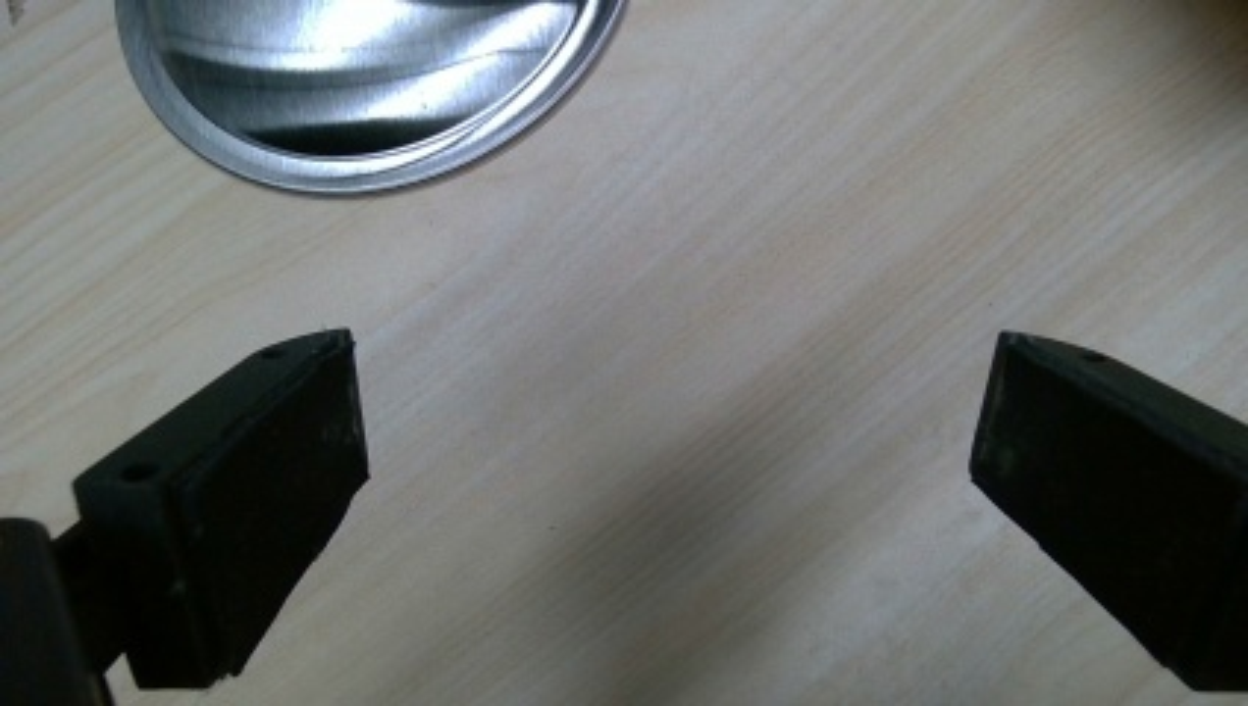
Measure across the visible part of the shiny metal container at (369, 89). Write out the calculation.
True size: about 11.7 cm
Edge pixels: (142, 97), (566, 97)
Apparent size = 566 - 142 = 424 px
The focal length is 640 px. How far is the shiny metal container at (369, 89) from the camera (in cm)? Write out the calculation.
Depth = focal length * true size / apparent size = 640 * 11.7 / 424 = 17.7 cm
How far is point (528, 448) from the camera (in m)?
0.150
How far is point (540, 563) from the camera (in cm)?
14.5
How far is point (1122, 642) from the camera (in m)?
0.132
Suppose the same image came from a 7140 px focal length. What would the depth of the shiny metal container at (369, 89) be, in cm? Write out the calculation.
Depth = focal length * true size / apparent size = 7140 * 11.7 / 424 = 197.0 cm
